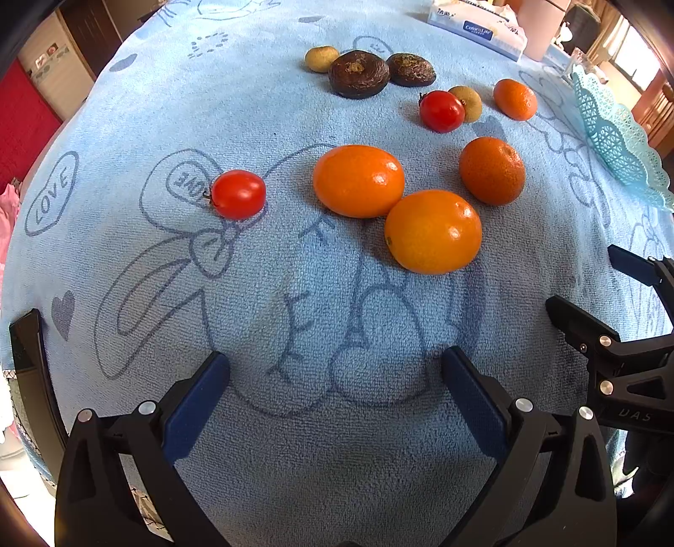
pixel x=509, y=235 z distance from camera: 0.12 m
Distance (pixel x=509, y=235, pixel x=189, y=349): 0.18 m
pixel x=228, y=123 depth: 0.15 m
